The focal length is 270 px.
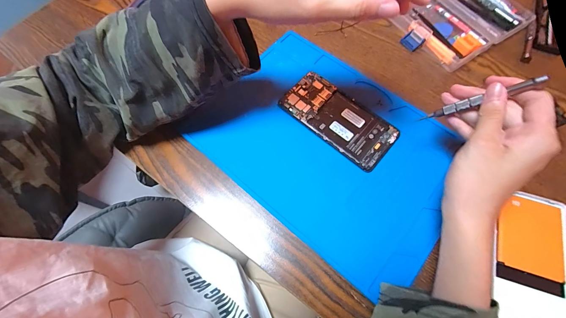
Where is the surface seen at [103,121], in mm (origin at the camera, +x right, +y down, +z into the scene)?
(-198, -42, 294)

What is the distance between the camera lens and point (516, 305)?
272mm

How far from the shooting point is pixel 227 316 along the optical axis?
429 millimetres

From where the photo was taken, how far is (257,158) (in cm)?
33.6

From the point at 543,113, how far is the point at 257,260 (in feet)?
0.933

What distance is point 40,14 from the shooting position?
17.32 inches

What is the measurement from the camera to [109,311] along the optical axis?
0.263 m

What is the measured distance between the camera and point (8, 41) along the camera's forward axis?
1.393 ft

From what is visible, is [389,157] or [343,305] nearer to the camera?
[343,305]

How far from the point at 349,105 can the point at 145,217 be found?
19.00 inches

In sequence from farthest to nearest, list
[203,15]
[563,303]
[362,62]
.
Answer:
[362,62]
[563,303]
[203,15]

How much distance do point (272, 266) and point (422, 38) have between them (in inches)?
14.95

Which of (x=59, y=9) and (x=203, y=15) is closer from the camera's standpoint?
(x=203, y=15)

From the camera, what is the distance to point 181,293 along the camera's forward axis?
0.409 m

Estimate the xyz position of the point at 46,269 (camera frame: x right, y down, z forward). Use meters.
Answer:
(-0.209, 0.097, 0.235)

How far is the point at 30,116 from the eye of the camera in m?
0.241

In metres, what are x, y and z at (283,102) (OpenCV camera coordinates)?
(0.000, -0.076, 0.354)

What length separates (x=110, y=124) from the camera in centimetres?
30.0

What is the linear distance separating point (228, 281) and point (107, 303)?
0.230 m

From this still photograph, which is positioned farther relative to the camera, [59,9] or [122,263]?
[59,9]

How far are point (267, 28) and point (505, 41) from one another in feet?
1.189

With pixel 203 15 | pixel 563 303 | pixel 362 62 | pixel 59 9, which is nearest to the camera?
pixel 203 15

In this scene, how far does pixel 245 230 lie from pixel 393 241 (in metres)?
0.165
